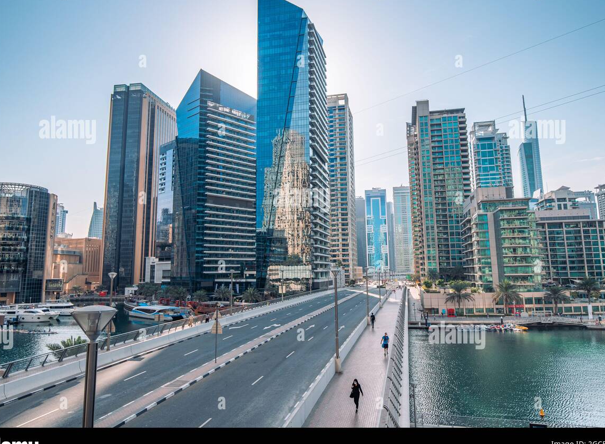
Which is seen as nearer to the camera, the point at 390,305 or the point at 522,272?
the point at 390,305

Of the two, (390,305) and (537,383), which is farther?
(390,305)

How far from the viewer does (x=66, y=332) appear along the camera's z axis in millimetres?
61338

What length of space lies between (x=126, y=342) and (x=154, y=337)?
2.37m

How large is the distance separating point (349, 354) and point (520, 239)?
212 feet

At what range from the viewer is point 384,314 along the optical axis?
153ft

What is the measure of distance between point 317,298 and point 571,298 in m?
51.9

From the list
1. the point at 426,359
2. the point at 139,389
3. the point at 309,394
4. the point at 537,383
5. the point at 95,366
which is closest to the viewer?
the point at 95,366

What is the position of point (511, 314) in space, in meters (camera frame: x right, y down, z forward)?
(43.20, 19.15, 71.13)

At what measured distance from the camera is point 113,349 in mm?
23105

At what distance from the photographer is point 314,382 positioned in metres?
16.5

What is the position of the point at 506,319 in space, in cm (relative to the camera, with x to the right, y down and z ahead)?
(4030, 1936, 6805)

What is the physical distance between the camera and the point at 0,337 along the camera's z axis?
5750 cm

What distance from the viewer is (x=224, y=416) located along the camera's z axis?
13862mm

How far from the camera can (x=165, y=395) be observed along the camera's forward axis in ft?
52.5

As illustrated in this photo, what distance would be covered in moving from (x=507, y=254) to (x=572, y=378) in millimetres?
40143

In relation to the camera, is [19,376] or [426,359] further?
[426,359]

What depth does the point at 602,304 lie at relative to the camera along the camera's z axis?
68935 mm

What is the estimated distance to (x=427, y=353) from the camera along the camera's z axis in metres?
48.0

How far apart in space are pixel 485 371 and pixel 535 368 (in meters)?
6.83

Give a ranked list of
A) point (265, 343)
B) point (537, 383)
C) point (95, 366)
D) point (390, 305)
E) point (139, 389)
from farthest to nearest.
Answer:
point (390, 305) → point (537, 383) → point (265, 343) → point (139, 389) → point (95, 366)

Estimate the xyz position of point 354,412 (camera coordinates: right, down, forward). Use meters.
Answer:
(2.15, 7.92, 14.23)
